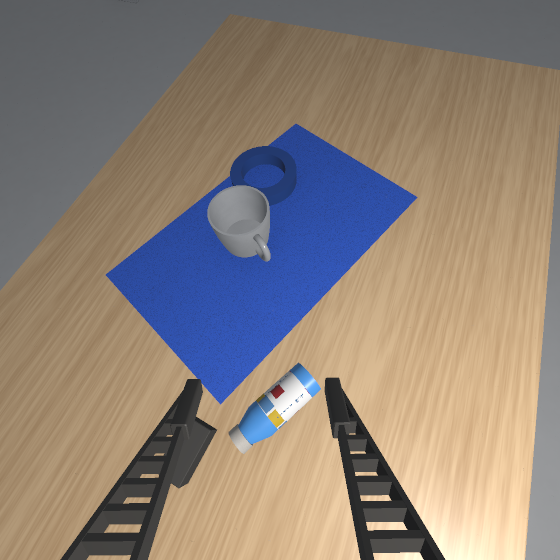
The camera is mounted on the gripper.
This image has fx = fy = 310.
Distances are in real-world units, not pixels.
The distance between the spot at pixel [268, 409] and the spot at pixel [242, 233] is 272 mm.
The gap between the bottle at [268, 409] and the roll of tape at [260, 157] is 269 mm.
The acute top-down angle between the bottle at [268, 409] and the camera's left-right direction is 40 degrees.
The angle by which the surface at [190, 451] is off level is 1 degree.
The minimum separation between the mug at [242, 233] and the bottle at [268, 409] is 148 mm.
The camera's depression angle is 65 degrees.
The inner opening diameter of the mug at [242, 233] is 82 mm.
